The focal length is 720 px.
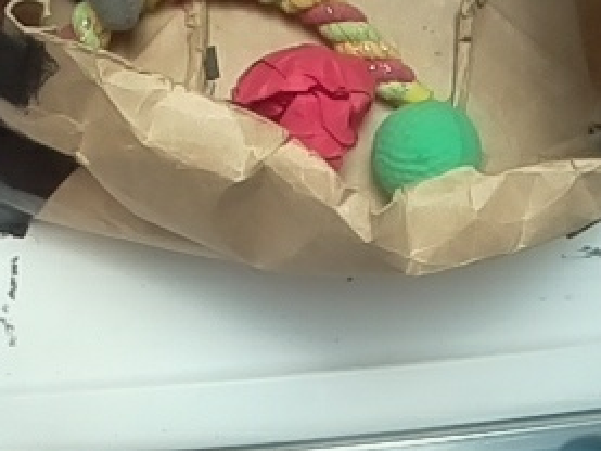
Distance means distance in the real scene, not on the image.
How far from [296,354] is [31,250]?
0.116 m

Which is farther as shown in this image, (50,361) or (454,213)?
(50,361)

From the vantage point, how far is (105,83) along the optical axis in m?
0.186

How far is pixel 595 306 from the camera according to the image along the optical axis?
11.63 inches

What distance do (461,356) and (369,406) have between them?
0.042m

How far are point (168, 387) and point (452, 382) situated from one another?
0.372 feet

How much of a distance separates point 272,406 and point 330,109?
0.389 ft

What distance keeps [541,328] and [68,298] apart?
0.628 feet

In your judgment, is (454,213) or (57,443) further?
(57,443)

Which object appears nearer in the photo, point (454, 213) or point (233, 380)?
point (454, 213)

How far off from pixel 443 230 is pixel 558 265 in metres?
0.123

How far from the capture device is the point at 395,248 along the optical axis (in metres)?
0.194

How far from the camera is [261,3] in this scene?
0.973 feet

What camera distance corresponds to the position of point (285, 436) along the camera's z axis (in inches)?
11.11

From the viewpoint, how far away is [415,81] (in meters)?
0.300

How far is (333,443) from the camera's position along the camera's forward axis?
28.5 cm

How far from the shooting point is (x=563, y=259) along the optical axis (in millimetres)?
297

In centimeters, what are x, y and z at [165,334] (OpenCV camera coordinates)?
(-5.4, 4.4, 28.4)

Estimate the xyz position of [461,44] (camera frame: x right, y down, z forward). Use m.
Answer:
(0.067, -0.076, 0.305)

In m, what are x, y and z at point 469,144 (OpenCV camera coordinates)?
(0.064, -0.031, 0.278)

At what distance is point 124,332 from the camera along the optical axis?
28.3 centimetres
